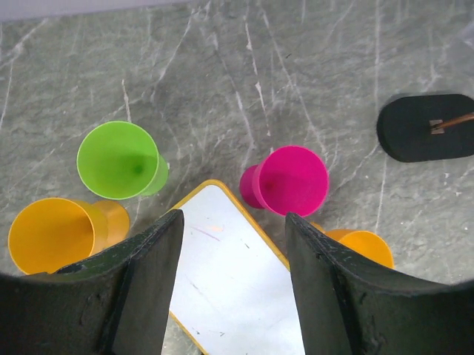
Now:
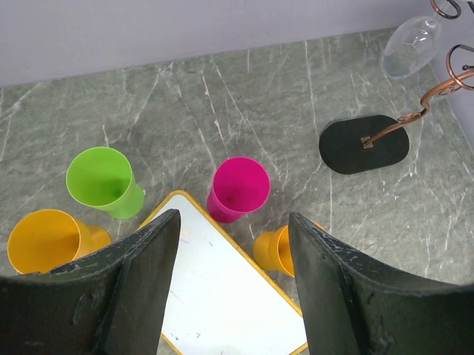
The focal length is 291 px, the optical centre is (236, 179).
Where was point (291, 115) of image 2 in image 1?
[349, 82]
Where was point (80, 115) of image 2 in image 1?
[95, 65]
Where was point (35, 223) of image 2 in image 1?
[41, 211]
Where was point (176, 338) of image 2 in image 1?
[197, 332]
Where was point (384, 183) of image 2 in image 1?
[446, 175]
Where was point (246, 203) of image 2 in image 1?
[291, 196]
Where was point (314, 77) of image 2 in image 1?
[383, 34]
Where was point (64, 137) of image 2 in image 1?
[77, 92]
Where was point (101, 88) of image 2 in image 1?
[121, 31]
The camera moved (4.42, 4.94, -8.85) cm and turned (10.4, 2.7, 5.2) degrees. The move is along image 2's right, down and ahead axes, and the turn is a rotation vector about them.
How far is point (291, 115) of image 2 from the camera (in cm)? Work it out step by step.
Match in image 1: (349, 82)
Lens distortion: small
With the camera's turn undone = (349, 82) rotated by (-10.4, -2.7, -5.2) degrees = (323, 130)
Shift in x = 323 - 291 = 32 px
Pixels from centre = 323 - 236 = 87 px
Depth = (focal length * move right - pixels from centre * move ahead) / shift = (291 * 4.42 - 87 * (-8.85)) / 32 = (1286.22 - (-769.95)) / 32 = 2056.17 / 32 = 64.3 cm
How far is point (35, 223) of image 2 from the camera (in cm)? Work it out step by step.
Match in image 1: (41, 211)
Lens distortion: small
With the camera's turn undone = (41, 211) rotated by (-10.4, -2.7, -5.2) degrees = (18, 288)
Shift in y = 288 - 223 = 65 px
Pixels from centre = 288 - 179 = 109 px
Depth = (focal length * move down - pixels from centre * move ahead) / shift = (291 * 4.94 - 109 * (-8.85)) / 65 = (1437.54 - (-964.65)) / 65 = 2402.19 / 65 = 37.0 cm
